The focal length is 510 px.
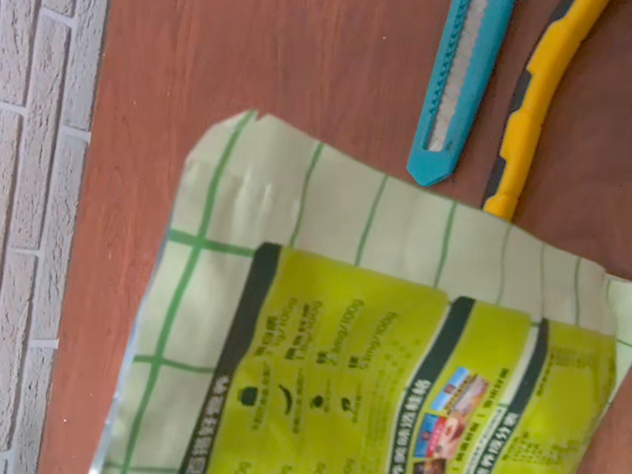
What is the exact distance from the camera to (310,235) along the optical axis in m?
0.10

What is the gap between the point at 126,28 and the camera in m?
0.56

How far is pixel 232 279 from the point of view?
0.09 meters

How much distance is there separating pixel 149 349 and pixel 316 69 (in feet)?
1.03

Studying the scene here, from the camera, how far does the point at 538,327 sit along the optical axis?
0.17m

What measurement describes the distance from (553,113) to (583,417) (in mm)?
132

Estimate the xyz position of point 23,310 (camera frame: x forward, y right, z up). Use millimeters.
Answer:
(584, -378, -86)

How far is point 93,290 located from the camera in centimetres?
52.4

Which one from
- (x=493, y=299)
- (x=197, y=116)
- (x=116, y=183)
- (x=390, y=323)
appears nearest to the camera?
(x=390, y=323)

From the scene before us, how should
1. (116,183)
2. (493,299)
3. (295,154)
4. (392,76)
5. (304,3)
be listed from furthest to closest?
(116,183) > (304,3) > (392,76) > (493,299) > (295,154)

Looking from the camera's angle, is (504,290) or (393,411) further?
(504,290)

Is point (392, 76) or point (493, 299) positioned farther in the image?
point (392, 76)

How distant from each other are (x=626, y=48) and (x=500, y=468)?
181 mm

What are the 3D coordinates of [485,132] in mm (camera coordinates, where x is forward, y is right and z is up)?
(295, 79, 47)

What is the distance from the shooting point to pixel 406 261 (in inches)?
4.91

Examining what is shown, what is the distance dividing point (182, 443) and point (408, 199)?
69 mm

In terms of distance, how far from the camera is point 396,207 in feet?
0.39

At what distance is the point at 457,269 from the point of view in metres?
0.14

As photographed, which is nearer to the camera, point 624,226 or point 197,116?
point 624,226

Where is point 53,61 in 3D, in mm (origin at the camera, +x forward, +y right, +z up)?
(596, -328, 209)

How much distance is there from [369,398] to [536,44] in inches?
7.93

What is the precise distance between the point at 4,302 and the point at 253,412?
600mm

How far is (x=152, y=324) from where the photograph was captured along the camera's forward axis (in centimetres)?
8.4
